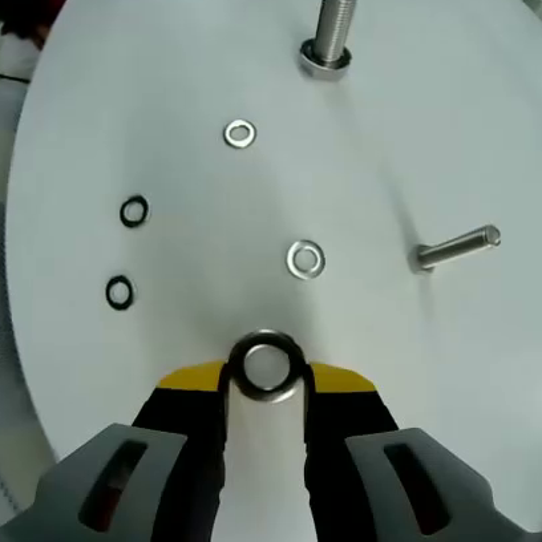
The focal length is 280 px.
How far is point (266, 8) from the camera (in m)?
0.183
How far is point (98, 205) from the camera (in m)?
0.147
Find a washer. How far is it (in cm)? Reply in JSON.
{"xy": [303, 246], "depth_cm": 13.9}
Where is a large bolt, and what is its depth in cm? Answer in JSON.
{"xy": [323, 56], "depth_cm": 14.7}
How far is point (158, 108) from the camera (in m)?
0.160
